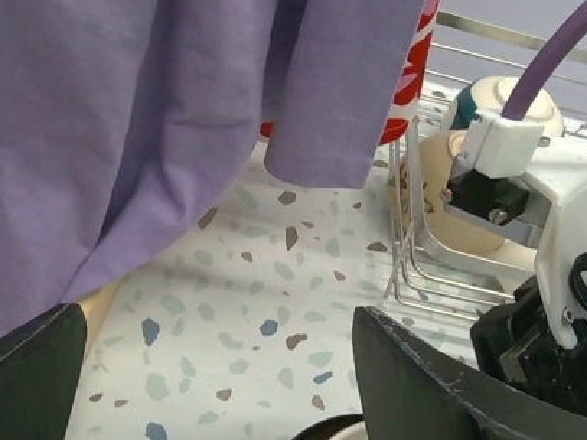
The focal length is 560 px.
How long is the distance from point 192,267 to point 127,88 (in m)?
0.188

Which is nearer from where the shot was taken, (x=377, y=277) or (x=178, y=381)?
(x=178, y=381)

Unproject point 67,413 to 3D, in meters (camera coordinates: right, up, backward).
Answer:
(-0.054, -0.047, -0.130)

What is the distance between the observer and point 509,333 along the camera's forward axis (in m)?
0.208

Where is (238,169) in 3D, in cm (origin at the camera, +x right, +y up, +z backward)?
(-3.4, 3.1, -34.3)

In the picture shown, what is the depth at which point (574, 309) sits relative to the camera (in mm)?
206

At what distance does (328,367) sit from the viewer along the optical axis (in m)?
0.418

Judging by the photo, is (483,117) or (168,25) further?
(168,25)

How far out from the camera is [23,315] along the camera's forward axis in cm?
32.8

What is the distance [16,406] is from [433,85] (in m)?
0.656

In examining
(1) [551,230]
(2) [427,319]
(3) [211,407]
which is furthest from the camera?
(2) [427,319]

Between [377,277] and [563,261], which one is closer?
[563,261]

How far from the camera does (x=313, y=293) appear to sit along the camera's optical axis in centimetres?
45.6

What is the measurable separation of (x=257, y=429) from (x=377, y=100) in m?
0.226

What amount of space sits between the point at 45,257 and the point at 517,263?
14.16 inches

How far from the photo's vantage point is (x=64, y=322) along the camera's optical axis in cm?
12.9

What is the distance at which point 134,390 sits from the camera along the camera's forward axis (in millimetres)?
368

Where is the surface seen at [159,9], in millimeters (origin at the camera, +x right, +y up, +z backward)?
(-66, 103, -271)

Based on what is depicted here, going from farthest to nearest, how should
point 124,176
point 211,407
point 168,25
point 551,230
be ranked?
point 211,407, point 124,176, point 168,25, point 551,230

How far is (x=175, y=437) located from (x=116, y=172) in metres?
0.175

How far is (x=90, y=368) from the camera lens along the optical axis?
14.54 inches

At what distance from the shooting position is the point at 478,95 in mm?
548

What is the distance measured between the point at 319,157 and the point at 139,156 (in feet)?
0.360
